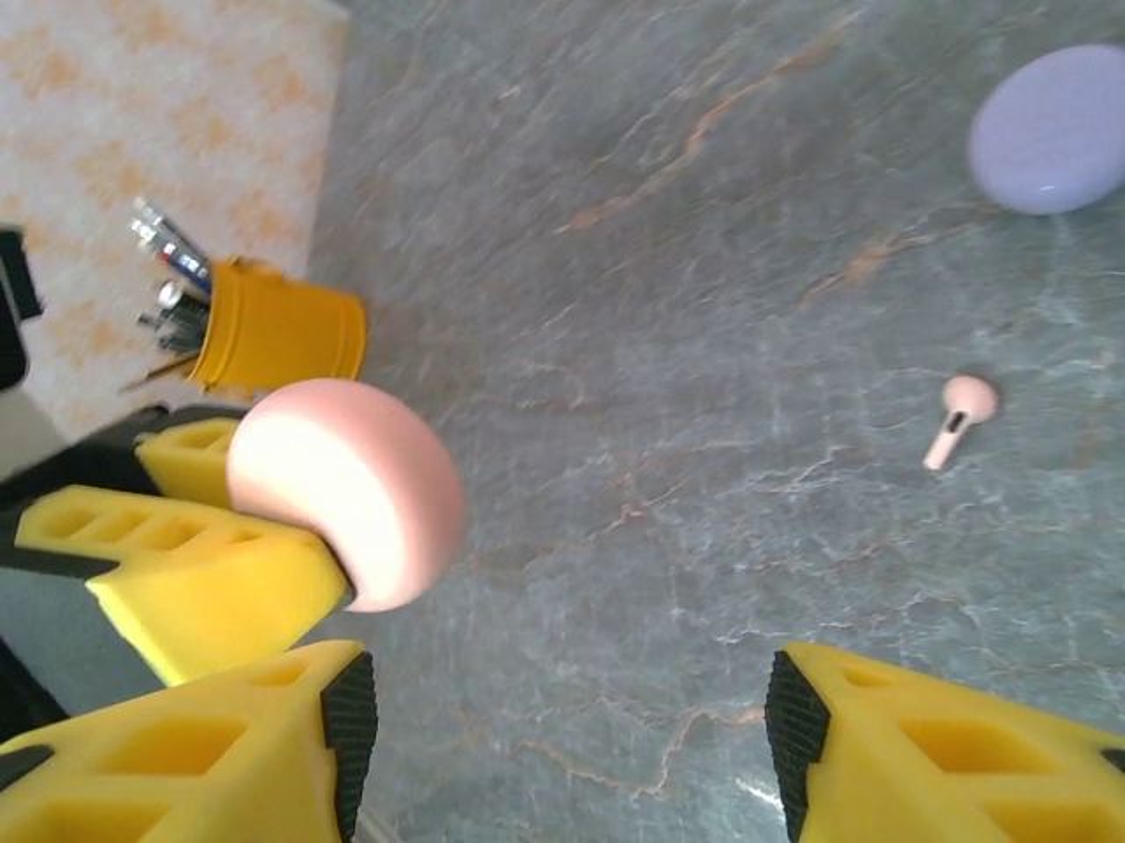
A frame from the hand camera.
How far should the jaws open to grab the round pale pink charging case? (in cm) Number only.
2.9
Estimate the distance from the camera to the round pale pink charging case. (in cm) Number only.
12.1
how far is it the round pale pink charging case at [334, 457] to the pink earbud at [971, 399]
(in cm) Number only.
19.6
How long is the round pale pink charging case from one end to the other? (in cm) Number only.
4.6
